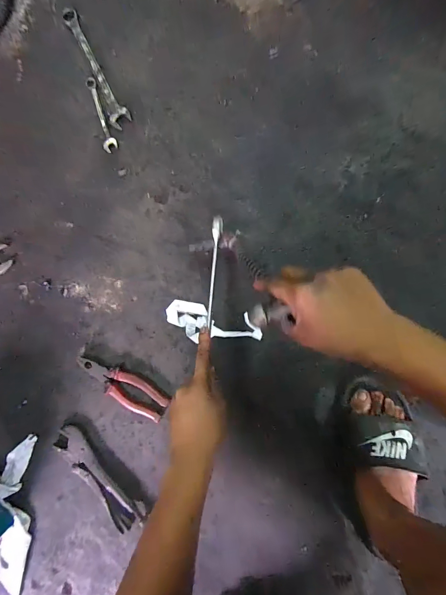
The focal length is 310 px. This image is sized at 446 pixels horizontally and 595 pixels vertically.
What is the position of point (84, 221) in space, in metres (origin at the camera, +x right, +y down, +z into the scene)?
(-0.291, -0.159, 0.653)

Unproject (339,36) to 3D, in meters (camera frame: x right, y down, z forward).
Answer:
(0.234, -0.524, 0.625)

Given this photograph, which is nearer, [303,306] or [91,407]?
[303,306]

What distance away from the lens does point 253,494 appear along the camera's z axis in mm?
572

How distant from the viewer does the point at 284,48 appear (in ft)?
2.105

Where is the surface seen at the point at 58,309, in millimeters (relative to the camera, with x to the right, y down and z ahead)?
(-334, 23, 632)

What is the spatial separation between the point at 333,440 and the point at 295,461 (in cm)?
8.1

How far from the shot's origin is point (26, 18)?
0.705m

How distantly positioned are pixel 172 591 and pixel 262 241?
1.688 ft

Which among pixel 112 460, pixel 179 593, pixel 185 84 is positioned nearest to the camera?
pixel 179 593

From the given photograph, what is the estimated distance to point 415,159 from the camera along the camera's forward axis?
576 millimetres

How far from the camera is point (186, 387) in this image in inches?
16.71

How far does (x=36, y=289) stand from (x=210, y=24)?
2.198 feet

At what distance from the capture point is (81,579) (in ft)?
1.929

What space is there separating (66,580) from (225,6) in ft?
3.924

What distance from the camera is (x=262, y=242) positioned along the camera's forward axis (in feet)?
1.988

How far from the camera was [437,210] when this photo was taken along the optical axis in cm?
56.4

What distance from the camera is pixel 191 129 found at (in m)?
0.644

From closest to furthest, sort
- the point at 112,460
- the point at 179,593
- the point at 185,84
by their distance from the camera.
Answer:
1. the point at 179,593
2. the point at 112,460
3. the point at 185,84

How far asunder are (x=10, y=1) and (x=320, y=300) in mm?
975

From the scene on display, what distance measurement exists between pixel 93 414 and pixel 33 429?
5.52 inches

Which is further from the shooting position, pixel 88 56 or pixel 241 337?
pixel 88 56
